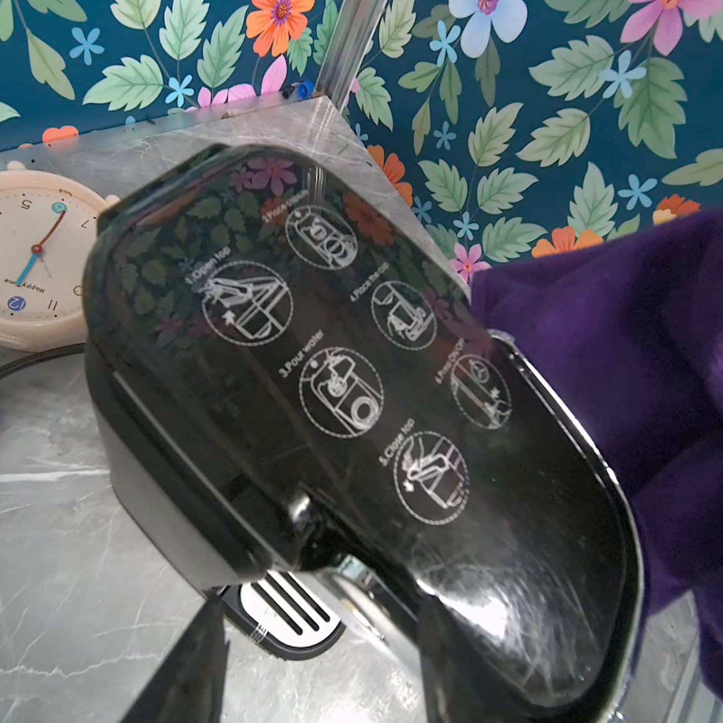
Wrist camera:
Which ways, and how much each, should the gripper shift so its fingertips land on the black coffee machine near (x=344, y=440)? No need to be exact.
Right: 0 in; up: 1 in; forward: 1 in.

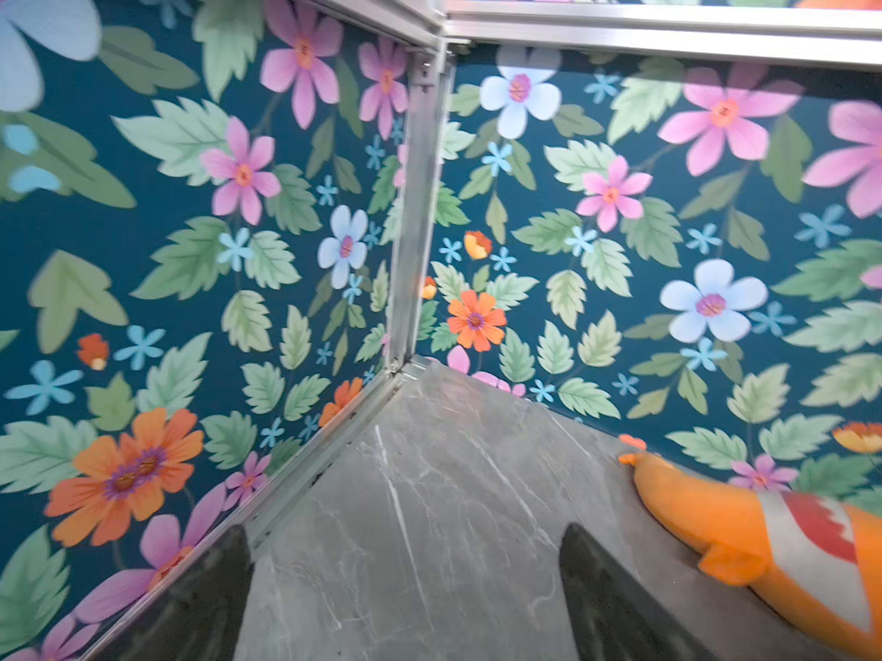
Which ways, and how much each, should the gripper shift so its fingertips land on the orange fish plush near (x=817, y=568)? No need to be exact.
Right: 12 in; down: 7 in; forward: 4 in.

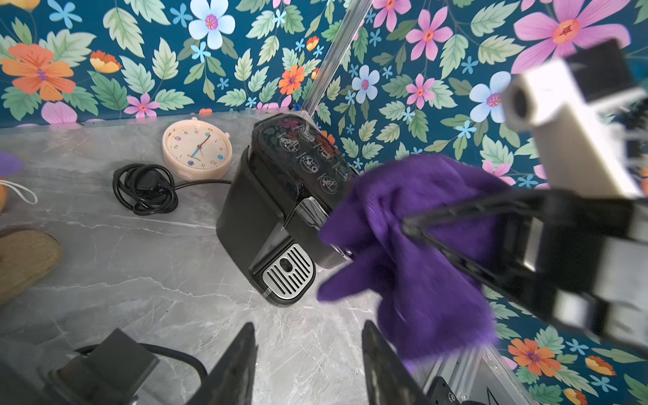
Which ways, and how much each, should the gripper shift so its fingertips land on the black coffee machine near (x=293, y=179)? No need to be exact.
Left: 1 in; up: 0 in; forward: 6 in.

